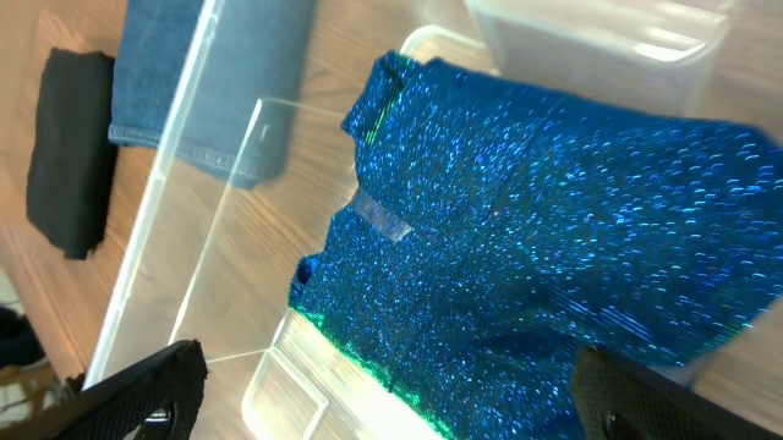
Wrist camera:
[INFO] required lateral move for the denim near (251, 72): left
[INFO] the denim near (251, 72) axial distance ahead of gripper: 250 mm
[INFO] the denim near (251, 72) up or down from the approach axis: up
